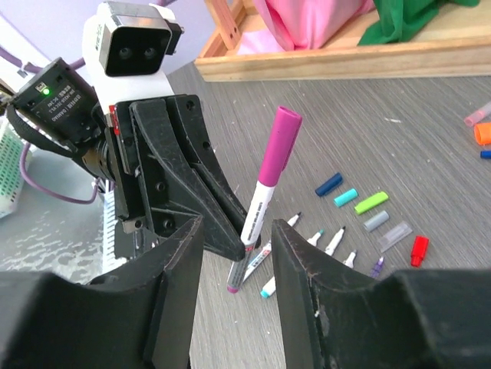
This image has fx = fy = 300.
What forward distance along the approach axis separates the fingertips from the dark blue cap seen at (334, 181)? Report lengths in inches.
I'd say 7.4 inches.

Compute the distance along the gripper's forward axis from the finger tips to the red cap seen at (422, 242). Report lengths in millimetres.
It's 83 millimetres.

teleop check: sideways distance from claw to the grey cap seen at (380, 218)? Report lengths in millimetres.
For the grey cap seen at (380, 218): 170 millimetres right.

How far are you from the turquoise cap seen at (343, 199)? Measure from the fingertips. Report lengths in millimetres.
Looks like 278 millimetres.

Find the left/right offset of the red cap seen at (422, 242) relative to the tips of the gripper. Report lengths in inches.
It's 7.9 inches right.

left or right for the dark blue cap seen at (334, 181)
The dark blue cap seen at (334, 181)? right.

